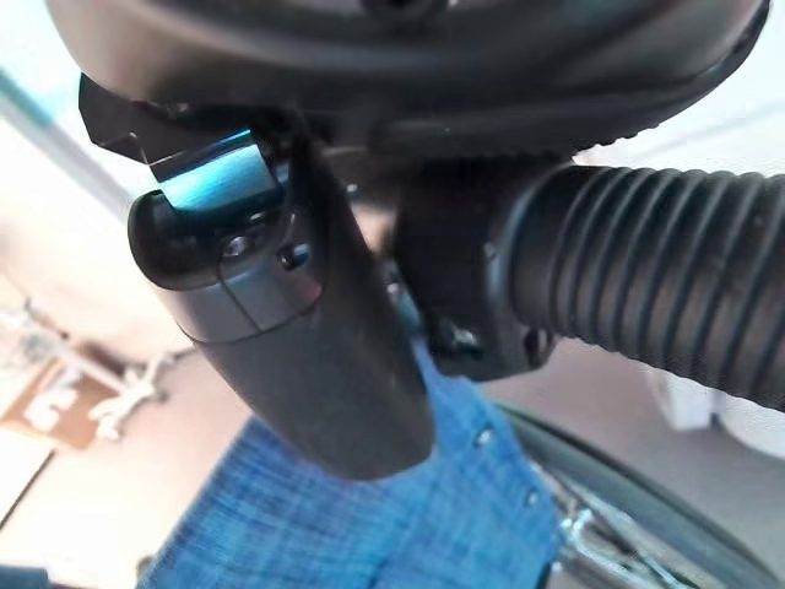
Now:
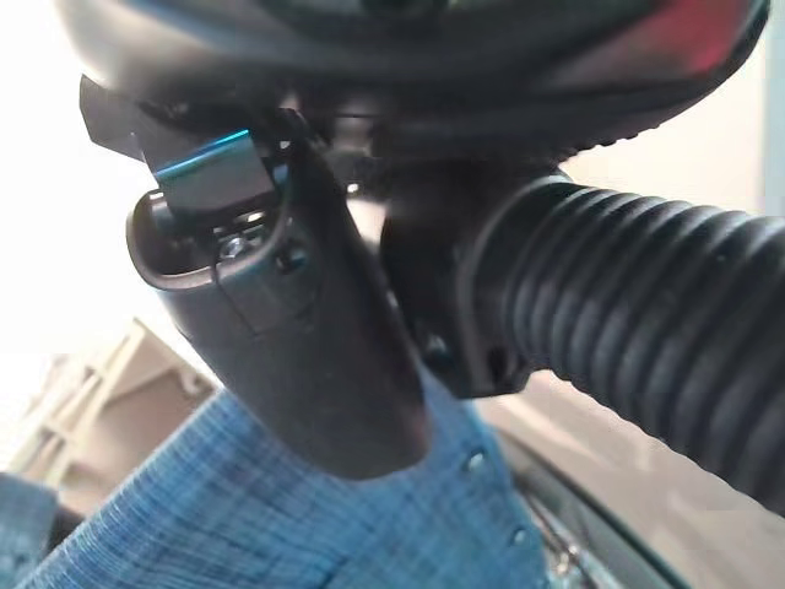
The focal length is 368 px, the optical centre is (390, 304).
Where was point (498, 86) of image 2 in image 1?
on the gripper
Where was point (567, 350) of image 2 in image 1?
[618, 324]
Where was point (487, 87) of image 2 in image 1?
on the gripper
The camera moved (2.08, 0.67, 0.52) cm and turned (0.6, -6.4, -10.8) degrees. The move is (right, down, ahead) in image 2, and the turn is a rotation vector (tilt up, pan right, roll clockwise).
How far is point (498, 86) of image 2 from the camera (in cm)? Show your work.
In image 1: it moves with the camera, so can't triangulate
Depth by eye ≈ 4.8 cm
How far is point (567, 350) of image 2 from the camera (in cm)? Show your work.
In image 1: (618, 324)
Lens distortion: small
With the camera's turn undone = (618, 324) rotated by (-0.6, 6.4, 10.8) degrees = (670, 380)
Disparity in x = 670 - 567 = 103 px
Pixels from centre = 670 - 390 = 280 px
Depth = (focal length × move right - pixels from centre × move ahead) / disparity = (368 × 2.08 - 280 × 0.52) / 103 = (765.44 - 145.6) / 103 = 619.84 / 103 = 6.0 cm
